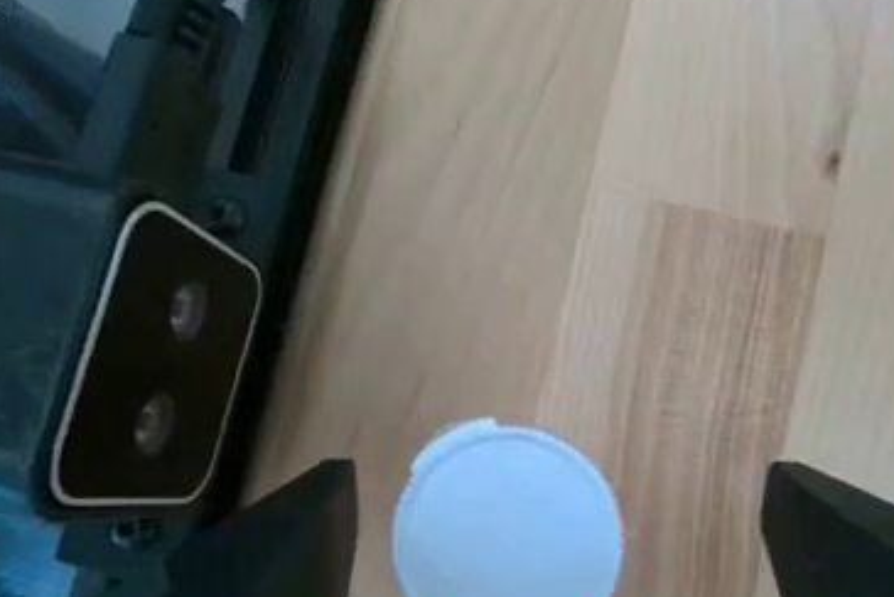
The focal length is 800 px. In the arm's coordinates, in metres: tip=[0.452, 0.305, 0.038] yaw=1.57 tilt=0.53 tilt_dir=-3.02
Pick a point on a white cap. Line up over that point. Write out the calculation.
White cap: pixel (509, 522)
Going straight down, the gripper lands at: (573, 501)
Offset right in the image ≈ -0.007 m
Offset up in the image ≈ -0.002 m
Image right, in the arm's axes = (cos(yaw), sin(yaw)) = (cos(1.57), sin(1.57)) = (0.001, 1.000)
Image up, in the arm's axes = (-sin(yaw), cos(yaw)) = (-1.000, 0.001)
Move = offset right · image right + offset up · image up = -0.007 · (0.001, 1.000) + (-0.002) · (-1.000, 0.001) = (0.002, -0.007) m
Goal = tip + move = (0.452, 0.305) + (0.002, -0.007) = (0.454, 0.298) m
Length of the move = √(0.002² + (-0.007)²) = 0.007 m
Lined up before moving (within 0.02 m)? 0.007 < 0.02, so yes
